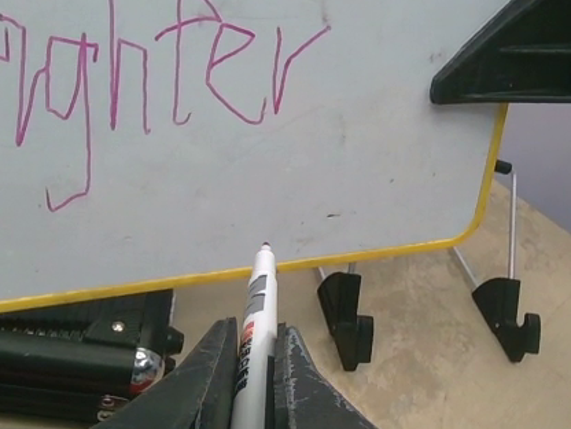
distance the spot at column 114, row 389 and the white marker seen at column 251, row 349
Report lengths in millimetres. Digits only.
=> 135
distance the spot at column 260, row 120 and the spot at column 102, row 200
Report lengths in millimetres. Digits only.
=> 78
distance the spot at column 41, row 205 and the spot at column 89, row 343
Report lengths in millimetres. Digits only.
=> 67
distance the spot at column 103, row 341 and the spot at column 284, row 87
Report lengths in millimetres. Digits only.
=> 143
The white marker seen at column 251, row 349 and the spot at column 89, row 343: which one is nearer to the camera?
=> white marker seen at column 251, row 349
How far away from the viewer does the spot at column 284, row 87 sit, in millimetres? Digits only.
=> 246
